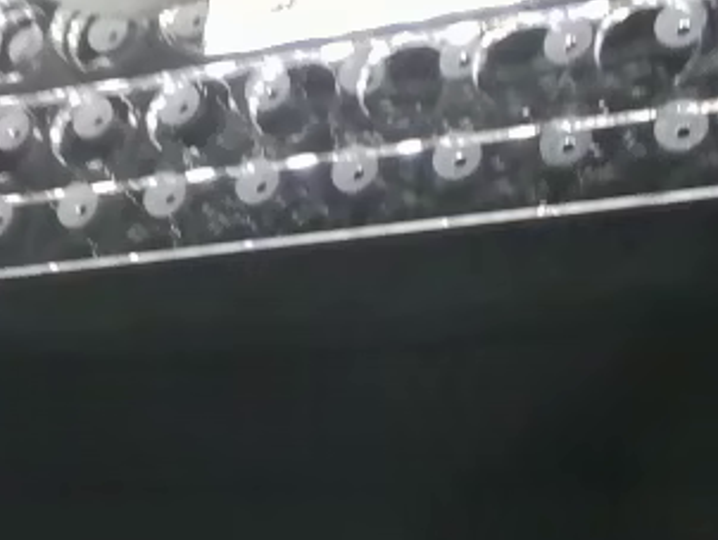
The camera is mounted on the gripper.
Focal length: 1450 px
Let me know the depth of the point at 36,493. (in millimeters) Return JSON. Answer: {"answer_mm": 316}
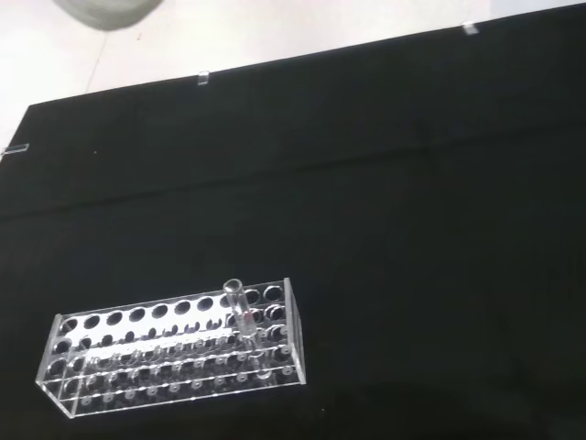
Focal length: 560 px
Let me know the depth of the point at 374,408. (in millimeters) Return JSON. Answer: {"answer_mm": 532}
